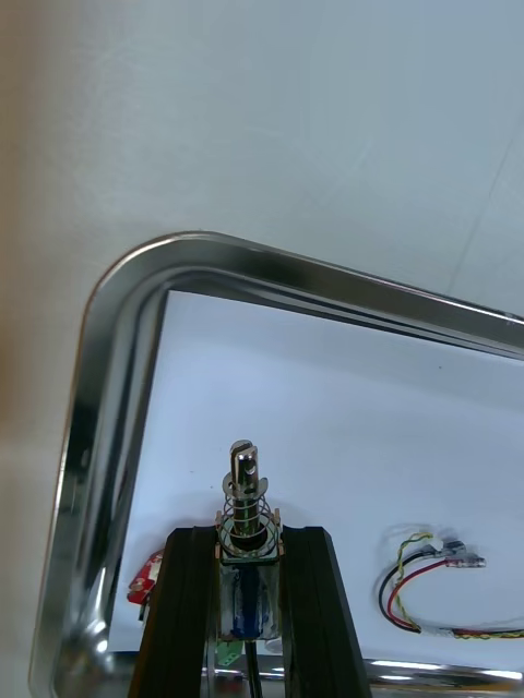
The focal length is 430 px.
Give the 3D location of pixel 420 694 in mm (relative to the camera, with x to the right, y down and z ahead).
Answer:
(106, 224, 266)

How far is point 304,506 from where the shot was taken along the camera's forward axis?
21.5 centimetres

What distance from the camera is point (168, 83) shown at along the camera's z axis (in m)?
0.149

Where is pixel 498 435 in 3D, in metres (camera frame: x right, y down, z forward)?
(0.123, 0.049, 0.213)

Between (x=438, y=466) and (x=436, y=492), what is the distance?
0.054 feet

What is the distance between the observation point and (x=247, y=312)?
17.6 centimetres

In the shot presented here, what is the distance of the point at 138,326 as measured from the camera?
15.9 centimetres

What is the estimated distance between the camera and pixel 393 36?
0.150 metres

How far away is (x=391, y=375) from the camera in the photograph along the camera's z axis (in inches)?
7.66

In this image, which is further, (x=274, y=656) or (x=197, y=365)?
(x=274, y=656)

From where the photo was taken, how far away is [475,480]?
221 mm

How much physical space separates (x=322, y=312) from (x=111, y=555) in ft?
0.514

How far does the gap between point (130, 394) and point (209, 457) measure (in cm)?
4.9

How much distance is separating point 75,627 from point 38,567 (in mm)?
35

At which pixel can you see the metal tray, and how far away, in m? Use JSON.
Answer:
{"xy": [108, 359], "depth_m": 0.147}

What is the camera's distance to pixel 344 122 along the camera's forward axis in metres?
0.158

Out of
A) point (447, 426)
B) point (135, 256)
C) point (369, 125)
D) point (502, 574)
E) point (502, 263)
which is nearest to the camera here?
point (135, 256)

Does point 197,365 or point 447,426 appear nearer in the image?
point 197,365
